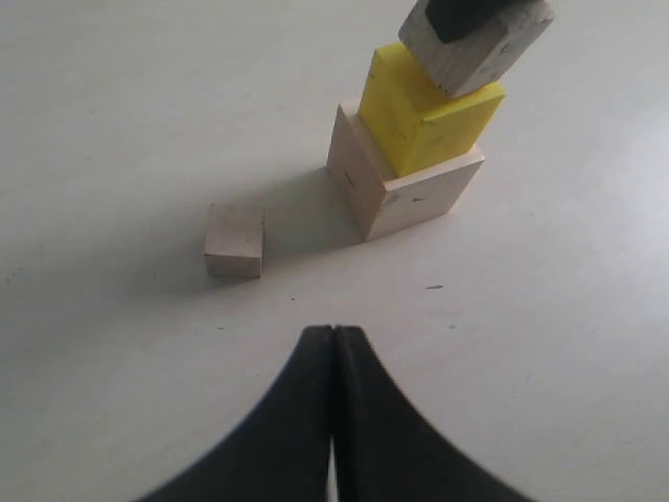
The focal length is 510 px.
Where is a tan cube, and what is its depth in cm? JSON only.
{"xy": [387, 203], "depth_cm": 35.7}
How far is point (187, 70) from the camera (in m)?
0.47
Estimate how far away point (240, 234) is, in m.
0.36
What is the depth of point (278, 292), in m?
0.38
